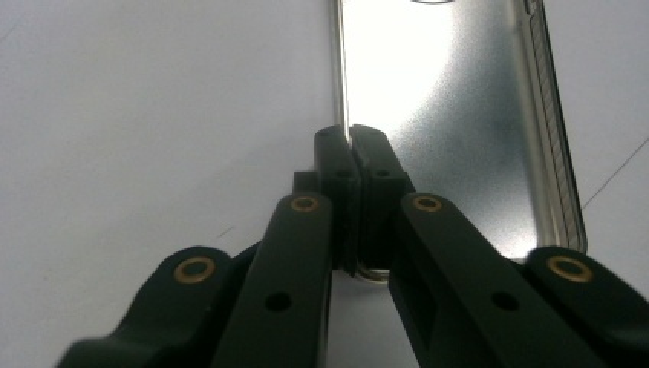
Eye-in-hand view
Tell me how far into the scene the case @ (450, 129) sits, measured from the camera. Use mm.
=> 121 millimetres
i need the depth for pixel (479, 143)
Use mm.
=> 121 millimetres
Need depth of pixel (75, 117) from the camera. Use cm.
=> 10 centimetres
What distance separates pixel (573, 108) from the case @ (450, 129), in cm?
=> 5 centimetres
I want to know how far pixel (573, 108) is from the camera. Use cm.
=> 13 centimetres
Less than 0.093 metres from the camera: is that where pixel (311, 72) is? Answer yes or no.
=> no
